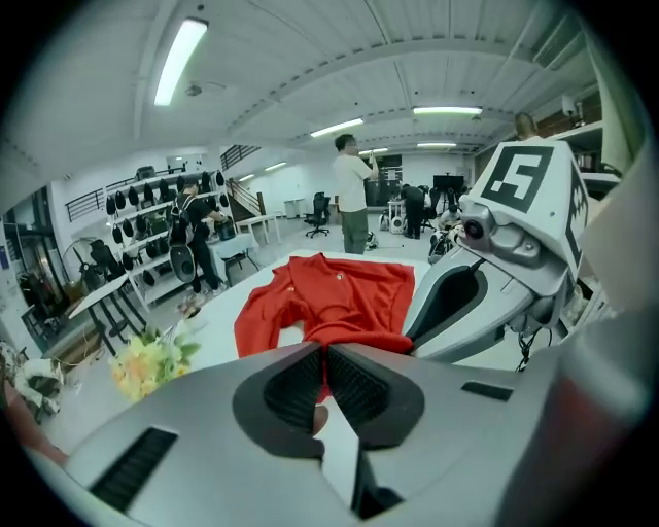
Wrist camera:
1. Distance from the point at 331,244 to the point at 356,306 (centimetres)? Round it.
319
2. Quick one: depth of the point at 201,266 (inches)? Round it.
68
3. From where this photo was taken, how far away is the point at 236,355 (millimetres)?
258
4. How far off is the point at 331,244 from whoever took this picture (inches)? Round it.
137
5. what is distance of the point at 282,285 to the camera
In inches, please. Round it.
18
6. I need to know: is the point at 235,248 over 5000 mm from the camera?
no
